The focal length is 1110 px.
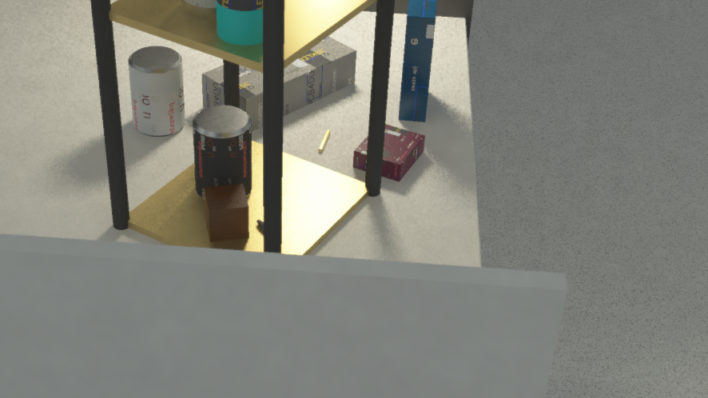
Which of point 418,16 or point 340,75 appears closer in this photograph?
point 418,16

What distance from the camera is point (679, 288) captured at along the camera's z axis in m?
2.69

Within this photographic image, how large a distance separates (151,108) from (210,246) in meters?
0.28

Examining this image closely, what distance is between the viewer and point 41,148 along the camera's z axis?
5.047 feet

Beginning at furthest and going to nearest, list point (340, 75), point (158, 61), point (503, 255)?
1. point (503, 255)
2. point (340, 75)
3. point (158, 61)

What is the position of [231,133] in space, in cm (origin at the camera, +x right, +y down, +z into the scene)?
(-15.2, -8.2, 137.4)

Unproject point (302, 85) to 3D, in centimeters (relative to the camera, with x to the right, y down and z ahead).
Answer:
(-7.6, -16.7, 163.5)

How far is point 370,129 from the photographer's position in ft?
4.67

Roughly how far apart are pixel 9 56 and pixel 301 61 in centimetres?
47.1

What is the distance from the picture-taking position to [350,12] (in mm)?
1254

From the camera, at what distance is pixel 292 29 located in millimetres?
1212

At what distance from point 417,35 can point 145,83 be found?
38.3 centimetres

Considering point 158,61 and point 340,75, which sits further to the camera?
point 340,75

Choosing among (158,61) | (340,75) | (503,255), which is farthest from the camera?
(503,255)

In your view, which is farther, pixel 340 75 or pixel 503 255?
pixel 503 255

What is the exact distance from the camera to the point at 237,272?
84.9cm

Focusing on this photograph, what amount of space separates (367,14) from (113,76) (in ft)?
2.40

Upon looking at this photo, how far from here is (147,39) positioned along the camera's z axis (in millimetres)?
1806

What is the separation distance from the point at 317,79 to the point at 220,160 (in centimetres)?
31.5

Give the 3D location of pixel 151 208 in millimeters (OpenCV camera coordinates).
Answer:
(-260, 12, 1422)

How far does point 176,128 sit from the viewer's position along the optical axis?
1.58m

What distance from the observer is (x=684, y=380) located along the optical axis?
2.44 m

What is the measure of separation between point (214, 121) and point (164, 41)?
0.46 metres
